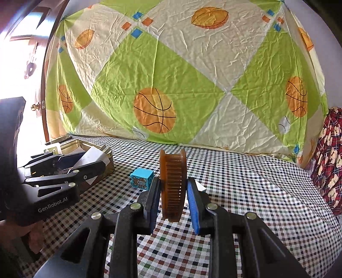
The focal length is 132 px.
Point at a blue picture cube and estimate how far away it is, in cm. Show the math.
Location: (142, 178)
Opposite edges: (138, 188), (144, 168)
Size in the image = √((144 − 138)² + (188 − 168)²) = 21 px
Real size ≈ 4.2 cm
Distance = focal length × real size / size in the image = 132 × 4.2 / 21 = 26.4 cm
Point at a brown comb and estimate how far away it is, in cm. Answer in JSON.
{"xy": [172, 184], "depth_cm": 10.9}
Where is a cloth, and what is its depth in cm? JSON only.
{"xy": [246, 192], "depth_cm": 24.7}
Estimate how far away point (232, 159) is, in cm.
39.1
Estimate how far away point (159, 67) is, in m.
0.375
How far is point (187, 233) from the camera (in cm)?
16.3
